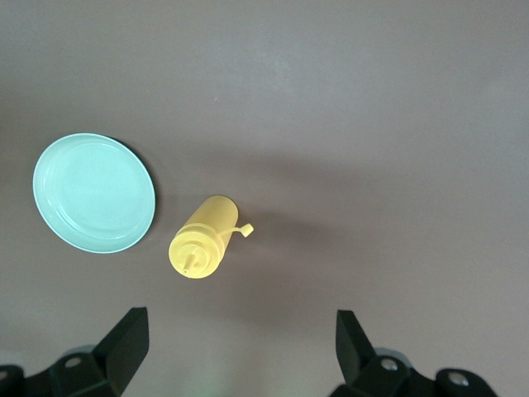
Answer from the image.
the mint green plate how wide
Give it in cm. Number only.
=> 20.0
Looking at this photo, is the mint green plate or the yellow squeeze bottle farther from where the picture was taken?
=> mint green plate
